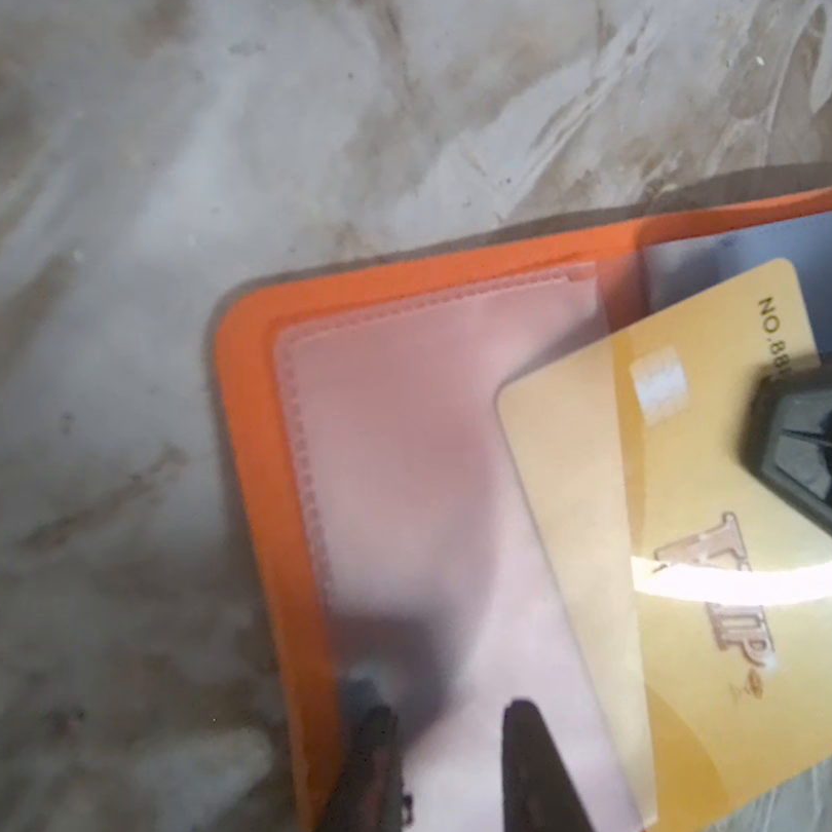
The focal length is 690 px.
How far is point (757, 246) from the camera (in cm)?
12.2
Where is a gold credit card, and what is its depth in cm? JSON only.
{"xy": [767, 655], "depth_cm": 12.1}
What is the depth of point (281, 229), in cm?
8.8
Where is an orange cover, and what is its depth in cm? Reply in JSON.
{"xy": [302, 301], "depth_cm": 8.8}
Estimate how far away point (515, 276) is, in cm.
10.4
